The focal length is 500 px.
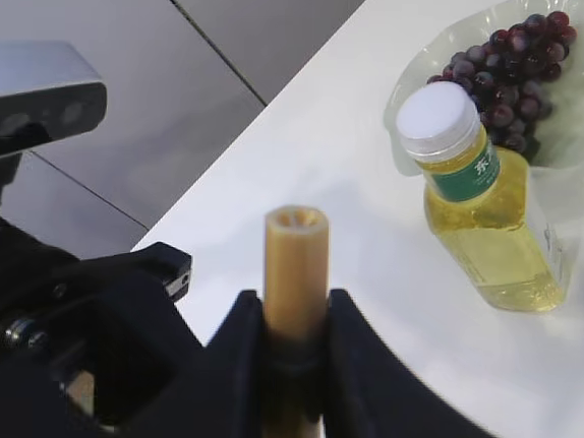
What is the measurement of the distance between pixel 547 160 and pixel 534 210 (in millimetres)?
161

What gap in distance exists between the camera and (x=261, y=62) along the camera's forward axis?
3.715 feet

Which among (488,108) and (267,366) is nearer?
(267,366)

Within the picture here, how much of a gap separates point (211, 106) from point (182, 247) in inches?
21.23

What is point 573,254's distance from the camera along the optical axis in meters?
0.38

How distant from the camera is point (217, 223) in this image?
667mm

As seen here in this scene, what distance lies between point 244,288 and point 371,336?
1.593 ft

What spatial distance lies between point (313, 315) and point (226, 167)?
0.64 m

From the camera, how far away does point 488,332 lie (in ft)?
1.28

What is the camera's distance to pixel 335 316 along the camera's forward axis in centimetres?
10.2

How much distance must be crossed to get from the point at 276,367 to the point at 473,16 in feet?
1.65

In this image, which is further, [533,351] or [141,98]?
[141,98]

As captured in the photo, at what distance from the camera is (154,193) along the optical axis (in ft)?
3.95

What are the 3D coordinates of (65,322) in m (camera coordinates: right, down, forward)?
(-0.077, 0.035, 0.174)

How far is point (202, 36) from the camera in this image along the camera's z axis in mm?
1039

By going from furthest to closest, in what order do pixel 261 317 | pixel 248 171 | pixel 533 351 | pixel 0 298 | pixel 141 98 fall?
pixel 141 98 > pixel 248 171 > pixel 533 351 > pixel 0 298 > pixel 261 317

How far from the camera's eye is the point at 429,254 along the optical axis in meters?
0.46

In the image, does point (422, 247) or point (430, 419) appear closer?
point (430, 419)

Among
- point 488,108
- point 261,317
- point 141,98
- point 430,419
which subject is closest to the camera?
point 430,419

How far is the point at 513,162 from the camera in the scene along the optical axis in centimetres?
29.8

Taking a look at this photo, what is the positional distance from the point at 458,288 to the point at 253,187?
0.32m

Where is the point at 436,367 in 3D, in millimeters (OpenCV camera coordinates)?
(114, 117, 400)

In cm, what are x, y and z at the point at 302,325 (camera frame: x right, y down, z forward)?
(0.2, 2.1, 9.9)
